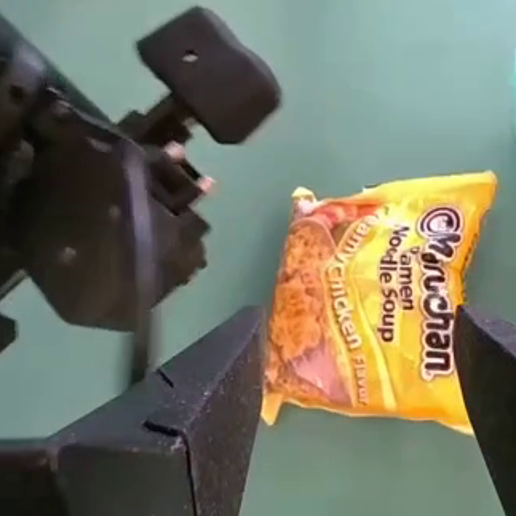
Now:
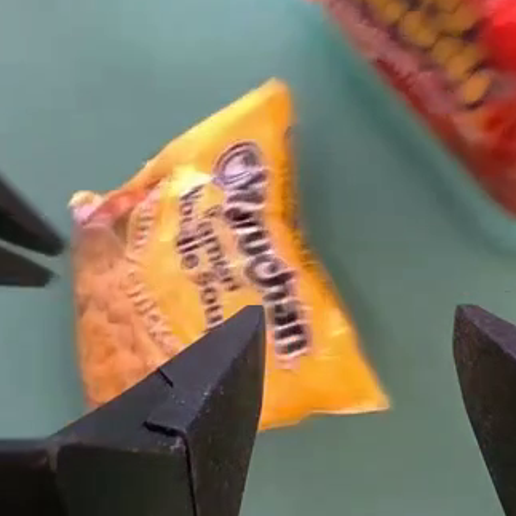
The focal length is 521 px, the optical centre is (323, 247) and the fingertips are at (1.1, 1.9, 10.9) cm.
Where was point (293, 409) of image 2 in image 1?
[419, 411]
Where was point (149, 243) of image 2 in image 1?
[357, 253]
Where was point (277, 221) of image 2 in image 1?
[455, 274]
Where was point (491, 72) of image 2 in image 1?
out of view
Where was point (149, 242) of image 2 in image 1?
[357, 251]
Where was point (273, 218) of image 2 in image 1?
[454, 271]
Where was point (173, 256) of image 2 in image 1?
[374, 269]
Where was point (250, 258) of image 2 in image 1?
[429, 292]
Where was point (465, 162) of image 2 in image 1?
out of view
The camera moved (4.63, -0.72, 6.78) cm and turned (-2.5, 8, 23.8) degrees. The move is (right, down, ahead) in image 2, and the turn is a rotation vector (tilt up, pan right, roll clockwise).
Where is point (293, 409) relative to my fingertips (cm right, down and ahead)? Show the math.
Same point in image 1: (419, 411)
Lens distortion: small
Without the rotation = (419, 411) rotated by (2.5, -8, -23.8) degrees = (398, 347)
Shift in x = 398 - 293 = 105 px
Pixels from centre = 398 - 323 = 75 px
Depth = (focal length · move right - pixels from centre · move ahead) / shift = (521 · 4.63 - 75 · 6.78) / 105 = (2412.23 - 508.5) / 105 = 1903.73 / 105 = 18.1 cm
Right of the camera = (x - centre x) · depth / focal length = (293 - 323) · 18.1 / 521 = -1.0 cm
Down from the camera = (y - centre y) · depth / focal length = (409 - 247) · 18.1 / 521 = 5.6 cm
Offset = (right, down, depth) - fingertips = (-1.0, 5.6, 18.1) - (1.1, 1.9, 10.9) = (-2.1, 3.7, 7.2) cm
Would closing now pinch that exact spot? no
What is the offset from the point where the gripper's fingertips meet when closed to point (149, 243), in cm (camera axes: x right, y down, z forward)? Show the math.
Same point in image 1: (357, 253)
Lens distortion: small
Without the rotation = (357, 253) rotated by (2.5, -8, -23.8) degrees = (281, 232)
Shift in x = 281 - 149 = 132 px
Pixels from centre = 281 - 323 = -42 px
Depth = (focal length · move right - pixels from centre · move ahead) / shift = (521 · 4.63 - (-42) · 6.78) / 132 = (2412.23 - (-284.76)) / 132 = 2696.99 / 132 = 20.4 cm
Right of the camera = (x - centre x) · depth / focal length = (149 - 323) · 20.4 / 521 = -6.8 cm
Down from the camera = (y - centre y) · depth / focal length = (243 - 247) · 20.4 / 521 = -0.2 cm
Offset = (right, down, depth) - fingertips = (-6.8, -0.2, 20.4) - (1.1, 1.9, 10.9) = (-7.9, -2.1, 9.5) cm
Would closing now pinch that exact spot? no
